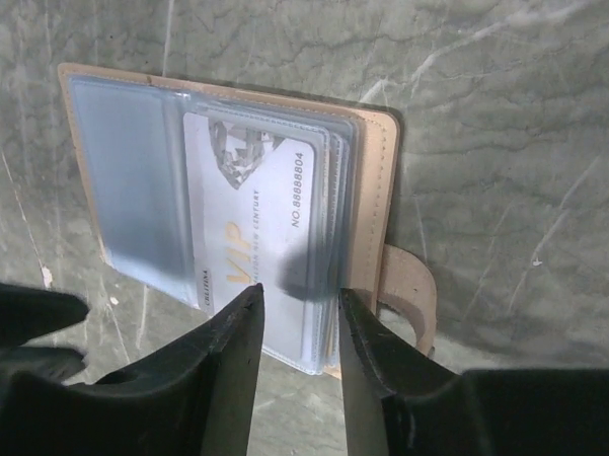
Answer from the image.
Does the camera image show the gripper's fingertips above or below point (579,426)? above
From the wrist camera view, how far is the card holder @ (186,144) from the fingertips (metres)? 0.069
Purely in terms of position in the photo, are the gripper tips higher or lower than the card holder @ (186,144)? lower
